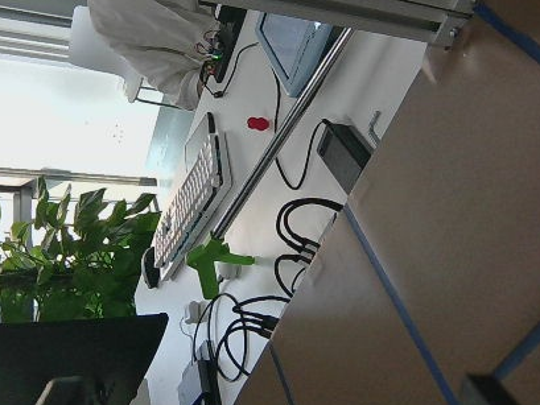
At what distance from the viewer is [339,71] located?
821mm

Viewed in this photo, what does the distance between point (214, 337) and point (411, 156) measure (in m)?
0.706

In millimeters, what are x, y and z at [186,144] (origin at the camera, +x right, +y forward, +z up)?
(-187, 1371, 131)

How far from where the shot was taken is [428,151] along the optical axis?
1.790ft

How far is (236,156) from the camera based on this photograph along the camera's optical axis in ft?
3.691

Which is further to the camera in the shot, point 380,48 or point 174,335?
point 174,335

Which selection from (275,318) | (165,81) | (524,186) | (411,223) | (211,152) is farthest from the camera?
(165,81)

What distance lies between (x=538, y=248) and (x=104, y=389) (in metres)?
0.855

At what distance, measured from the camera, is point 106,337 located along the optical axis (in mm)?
974

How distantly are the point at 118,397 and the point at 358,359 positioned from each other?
64.4cm

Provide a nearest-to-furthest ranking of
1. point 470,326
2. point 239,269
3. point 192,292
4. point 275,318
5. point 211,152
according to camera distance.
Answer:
point 470,326 < point 275,318 < point 239,269 < point 211,152 < point 192,292

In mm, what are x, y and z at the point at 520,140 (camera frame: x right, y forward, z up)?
(181, 458, 45)

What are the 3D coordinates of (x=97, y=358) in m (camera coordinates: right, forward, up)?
(-0.285, 1.008, -0.257)

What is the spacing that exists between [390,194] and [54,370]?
67.6 centimetres

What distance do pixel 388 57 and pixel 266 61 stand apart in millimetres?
347

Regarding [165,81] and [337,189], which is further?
[165,81]

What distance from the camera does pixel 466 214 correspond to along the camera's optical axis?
0.503 metres

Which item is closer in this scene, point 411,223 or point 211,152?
point 411,223

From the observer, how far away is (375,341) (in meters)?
0.603

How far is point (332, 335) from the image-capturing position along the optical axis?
0.670 meters

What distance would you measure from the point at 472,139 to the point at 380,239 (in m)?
0.143

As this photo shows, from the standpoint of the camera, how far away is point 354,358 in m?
0.631

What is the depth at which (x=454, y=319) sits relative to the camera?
20.12 inches
